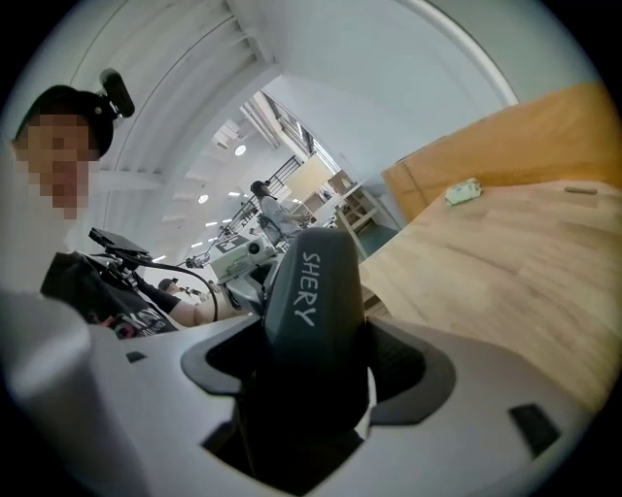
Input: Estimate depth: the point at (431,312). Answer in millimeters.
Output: 284
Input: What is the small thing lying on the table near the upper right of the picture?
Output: It is a small pale green and white packet.
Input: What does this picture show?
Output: It shows a wide, round view from a gripper's camera of a wooden table and a person in a cap inside a large bright workspace.
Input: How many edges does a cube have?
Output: A cube has 12 edges.
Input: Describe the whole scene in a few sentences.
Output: A fisheye view looks past a dark gripper part with writing on it, toward a light wooden table on the right with a small pale green packet on it. On the left is a person in a dark cap with a device attached to it, and their face is pixelated. Behind them is a bright indoor space with white walls, ceiling lights and other people working.
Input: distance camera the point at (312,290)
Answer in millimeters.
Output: 92
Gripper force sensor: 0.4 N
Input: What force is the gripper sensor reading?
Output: 0.4 N
